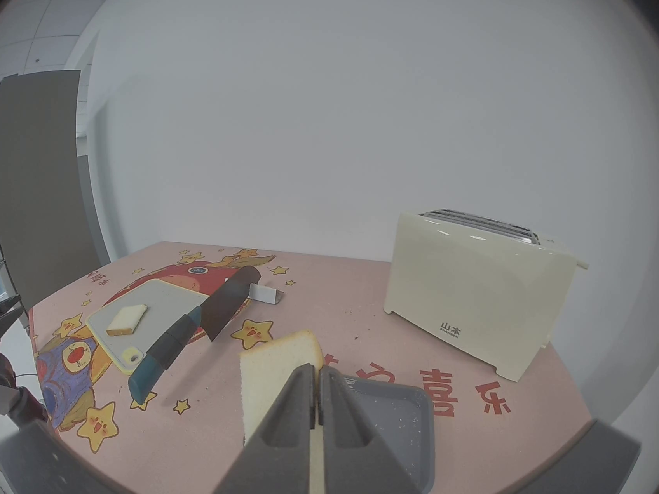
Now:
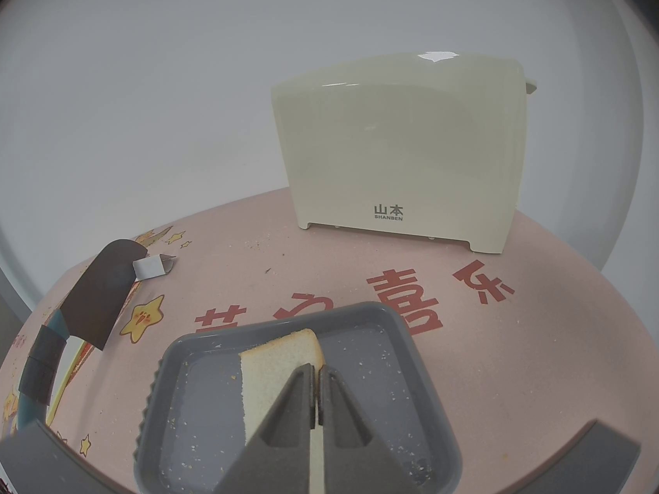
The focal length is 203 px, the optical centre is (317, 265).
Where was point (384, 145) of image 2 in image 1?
[463, 290]
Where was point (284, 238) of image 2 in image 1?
[370, 314]
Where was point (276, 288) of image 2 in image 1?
[361, 354]
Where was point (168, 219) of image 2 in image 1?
[270, 246]
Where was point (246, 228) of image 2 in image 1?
[341, 291]
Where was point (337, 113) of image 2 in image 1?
[441, 257]
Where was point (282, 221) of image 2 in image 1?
[370, 297]
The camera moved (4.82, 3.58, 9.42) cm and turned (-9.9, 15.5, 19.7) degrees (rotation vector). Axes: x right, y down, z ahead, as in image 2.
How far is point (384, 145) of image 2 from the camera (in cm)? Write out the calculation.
Match in image 1: (463, 290)
Lens distortion: too large to triangulate
Depth by eye ≈ 13.9 cm
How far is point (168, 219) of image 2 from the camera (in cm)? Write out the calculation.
Match in image 1: (270, 246)
Lens distortion: too large to triangulate
Depth by eye ≈ 40.5 cm
